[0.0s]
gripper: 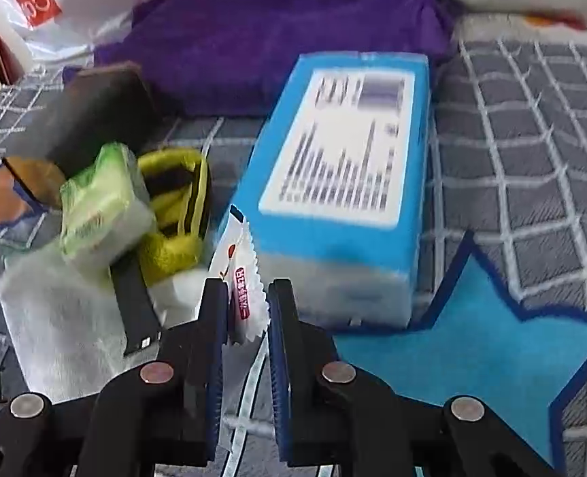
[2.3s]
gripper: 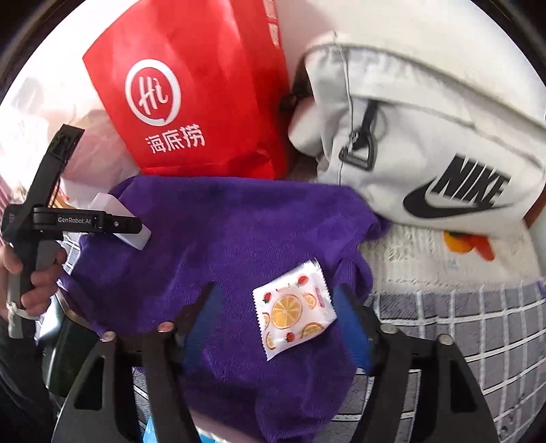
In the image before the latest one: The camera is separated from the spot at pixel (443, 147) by 10.6 inches.
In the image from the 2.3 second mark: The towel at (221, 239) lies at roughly 8.5 inches from the camera.
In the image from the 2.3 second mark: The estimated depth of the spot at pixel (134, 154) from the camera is 9.7 inches.
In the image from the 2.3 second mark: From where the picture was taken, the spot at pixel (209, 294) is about 3.8 inches away.
